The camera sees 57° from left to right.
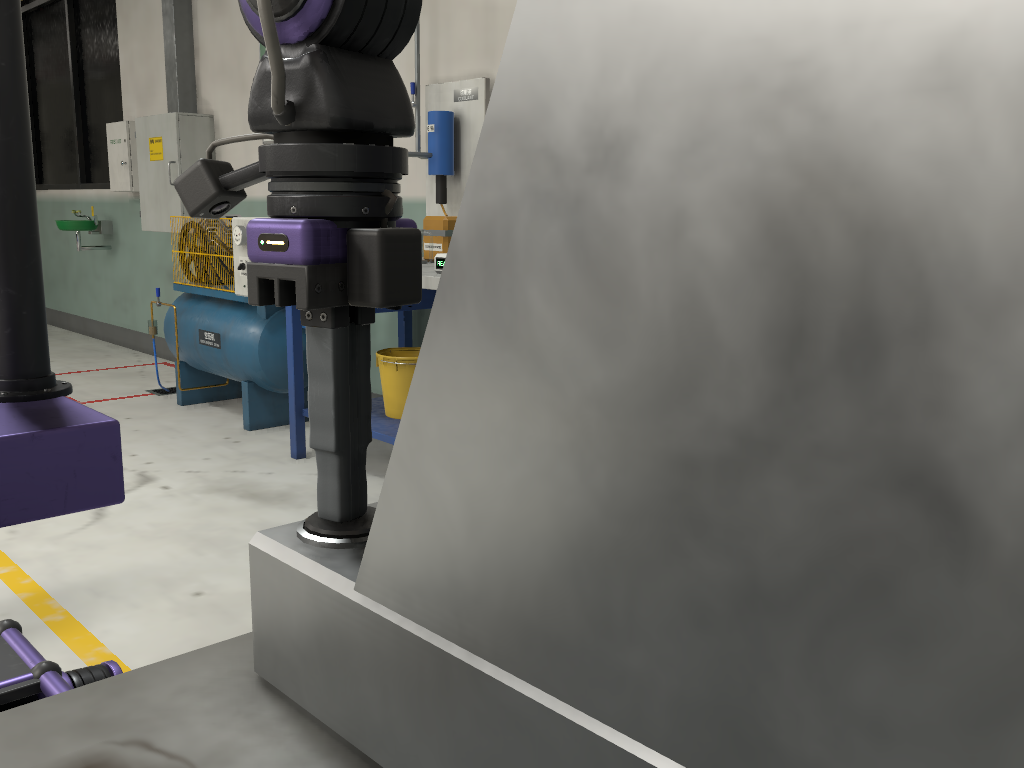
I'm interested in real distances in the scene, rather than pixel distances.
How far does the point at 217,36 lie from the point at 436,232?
259.3 cm

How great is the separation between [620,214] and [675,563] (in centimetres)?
10.3

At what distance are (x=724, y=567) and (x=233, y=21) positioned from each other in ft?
18.976

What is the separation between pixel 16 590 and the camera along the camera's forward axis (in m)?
2.705

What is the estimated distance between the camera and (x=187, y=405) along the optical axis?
516.9cm

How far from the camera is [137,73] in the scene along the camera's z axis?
643.5cm

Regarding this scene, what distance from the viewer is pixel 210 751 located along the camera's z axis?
0.430 metres

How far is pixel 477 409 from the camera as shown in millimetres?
335

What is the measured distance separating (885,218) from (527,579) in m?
0.171

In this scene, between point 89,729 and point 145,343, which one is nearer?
point 89,729

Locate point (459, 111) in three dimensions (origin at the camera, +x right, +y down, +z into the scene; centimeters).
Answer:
(-22.2, -115.2, 402.3)

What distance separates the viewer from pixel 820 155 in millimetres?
229

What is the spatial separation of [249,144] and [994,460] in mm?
5635

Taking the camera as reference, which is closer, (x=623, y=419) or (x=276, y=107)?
(x=623, y=419)

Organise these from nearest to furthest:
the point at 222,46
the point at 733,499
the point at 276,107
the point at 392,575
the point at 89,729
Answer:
the point at 733,499 < the point at 392,575 < the point at 276,107 < the point at 89,729 < the point at 222,46

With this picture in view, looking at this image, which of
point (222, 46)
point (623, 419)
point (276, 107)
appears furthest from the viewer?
point (222, 46)

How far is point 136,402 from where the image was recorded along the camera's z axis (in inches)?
206.01

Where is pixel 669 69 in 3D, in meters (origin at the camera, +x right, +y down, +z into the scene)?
(0.043, -0.085, 0.258)

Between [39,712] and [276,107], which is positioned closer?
[276,107]

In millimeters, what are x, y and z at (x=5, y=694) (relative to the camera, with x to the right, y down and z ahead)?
(-553, 339, 1039)

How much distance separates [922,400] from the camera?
0.714 ft

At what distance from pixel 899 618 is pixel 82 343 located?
7.909 m

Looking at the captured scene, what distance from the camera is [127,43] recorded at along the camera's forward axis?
6.496m
